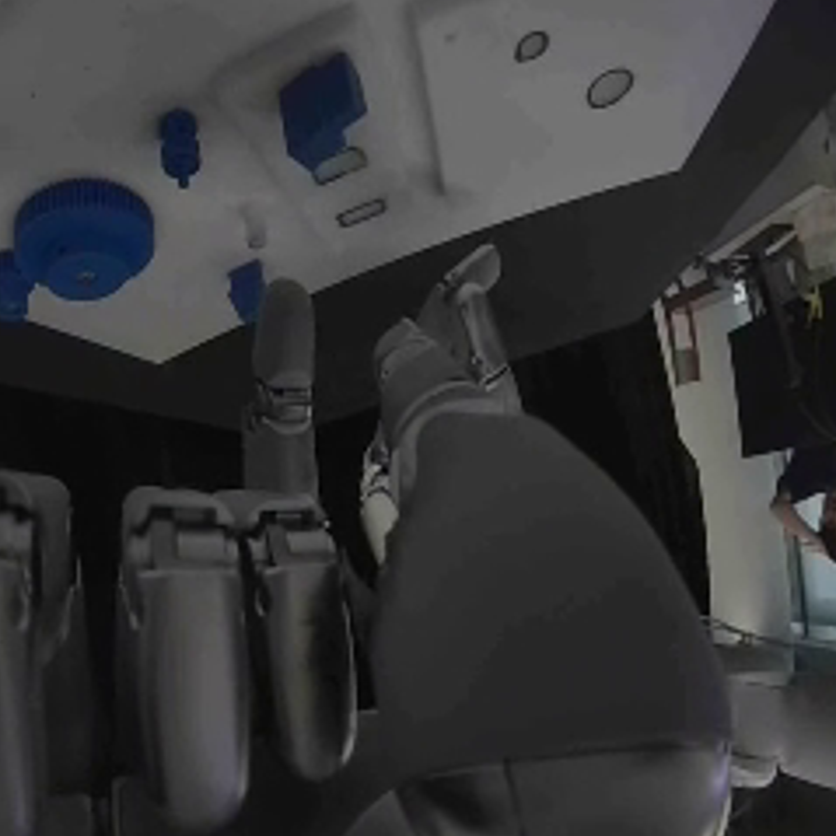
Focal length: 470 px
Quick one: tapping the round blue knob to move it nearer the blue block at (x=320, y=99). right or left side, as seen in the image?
left
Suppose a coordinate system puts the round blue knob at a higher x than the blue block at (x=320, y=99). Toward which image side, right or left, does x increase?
left
